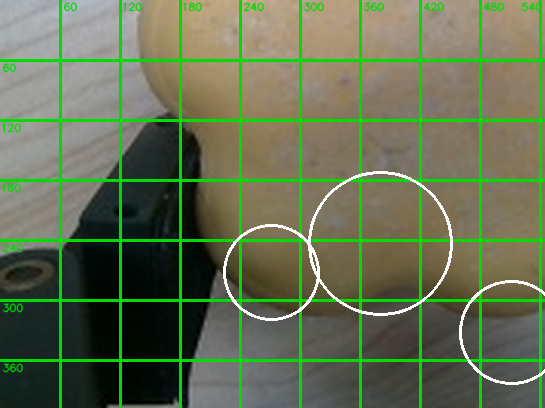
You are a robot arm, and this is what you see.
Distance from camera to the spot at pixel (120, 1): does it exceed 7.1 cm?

yes

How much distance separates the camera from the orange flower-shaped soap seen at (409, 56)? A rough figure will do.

7 cm

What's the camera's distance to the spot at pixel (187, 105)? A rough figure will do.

8 cm

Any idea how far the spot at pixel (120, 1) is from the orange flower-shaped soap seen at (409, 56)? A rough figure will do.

6 cm

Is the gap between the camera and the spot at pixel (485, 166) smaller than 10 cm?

yes

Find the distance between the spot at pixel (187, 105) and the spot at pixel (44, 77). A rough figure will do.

6 cm

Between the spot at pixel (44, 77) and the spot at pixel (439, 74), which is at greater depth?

the spot at pixel (44, 77)

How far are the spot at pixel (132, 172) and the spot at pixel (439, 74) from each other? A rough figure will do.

4 cm

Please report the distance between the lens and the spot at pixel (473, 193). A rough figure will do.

8 cm

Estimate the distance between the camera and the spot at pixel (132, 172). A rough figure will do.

8 cm

